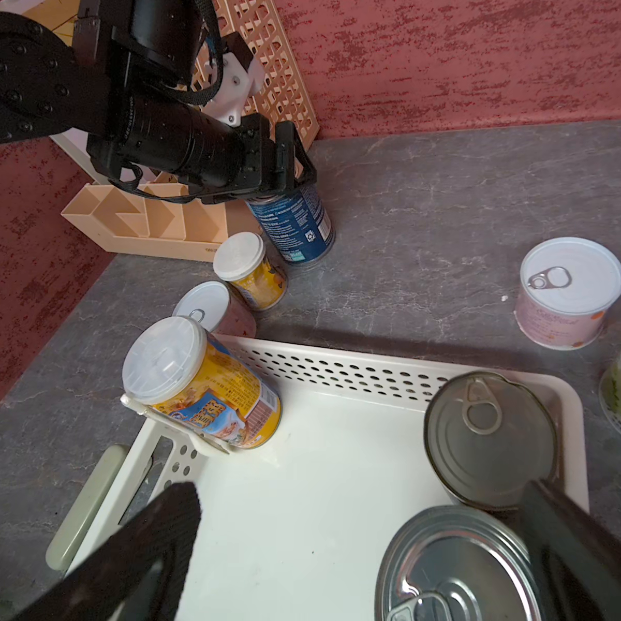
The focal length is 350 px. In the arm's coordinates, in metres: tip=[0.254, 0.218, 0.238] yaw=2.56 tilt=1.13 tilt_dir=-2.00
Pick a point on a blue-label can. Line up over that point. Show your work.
Blue-label can: pixel (459, 571)
Where the gripper would land: (423, 543)
Offset right in the picture: about 0.017 m
Offset up in the picture: about -0.011 m
Picture right, in the arm's axes = (cos(yaw), sin(yaw)) = (cos(2.56), sin(2.56)) = (-0.836, 0.549)
Picture up, in the arm's axes = (-sin(yaw), cos(yaw)) = (-0.549, -0.836)
Move = offset right * picture right + offset up * picture up = 0.017 * (-0.836, 0.549) + (-0.011) * (-0.549, -0.836) = (-0.008, 0.019) m
Goal = tip + move = (0.254, 0.218) + (-0.008, 0.019) = (0.246, 0.237) m
Length of the move = sqrt((-0.008)^2 + 0.019^2) = 0.021 m
Lined up to begin with (within 0.02 m)? 0.021 >= 0.02, so no
